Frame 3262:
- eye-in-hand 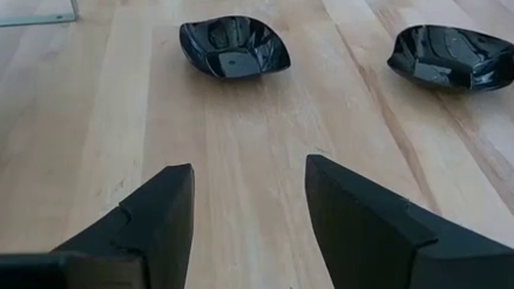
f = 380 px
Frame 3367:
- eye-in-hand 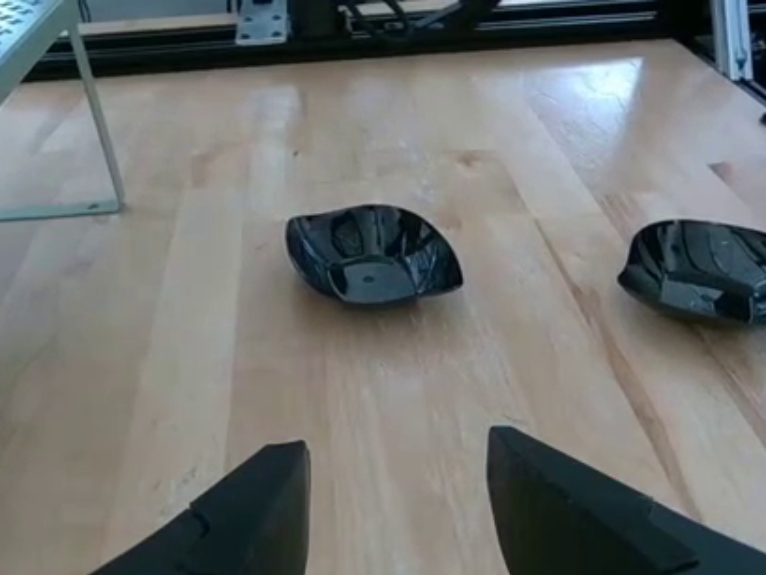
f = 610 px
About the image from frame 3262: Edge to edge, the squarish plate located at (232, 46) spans 3 in.
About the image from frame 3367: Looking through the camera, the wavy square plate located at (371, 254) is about 14 in away.
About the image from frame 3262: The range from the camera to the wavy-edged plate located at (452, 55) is 12 in.
